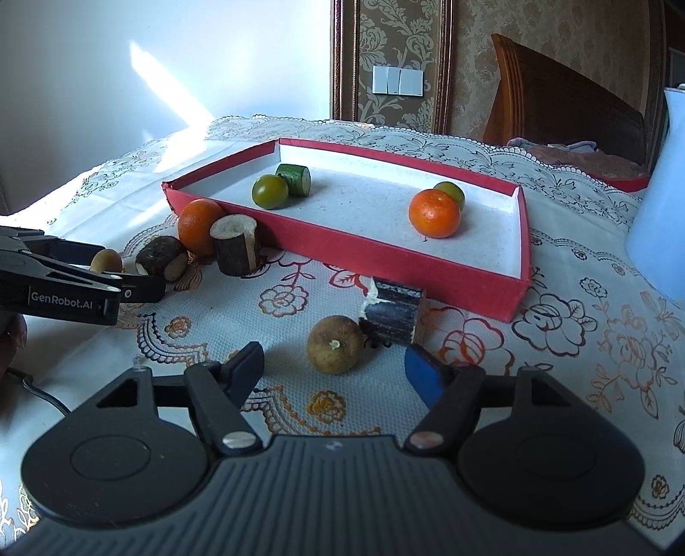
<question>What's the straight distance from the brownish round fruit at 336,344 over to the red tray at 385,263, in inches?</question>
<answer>roughly 2.9 in</answer>
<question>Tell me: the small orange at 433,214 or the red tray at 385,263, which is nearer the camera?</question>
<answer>Closer: the red tray</answer>
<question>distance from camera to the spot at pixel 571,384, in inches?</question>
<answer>5.5 in or so.</answer>
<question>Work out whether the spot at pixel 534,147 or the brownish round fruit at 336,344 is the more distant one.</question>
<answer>the spot at pixel 534,147</answer>
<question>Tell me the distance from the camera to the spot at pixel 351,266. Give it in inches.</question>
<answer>Estimated at 8.6 in.</answer>
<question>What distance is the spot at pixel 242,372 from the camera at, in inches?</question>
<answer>That's 4.3 in.</answer>
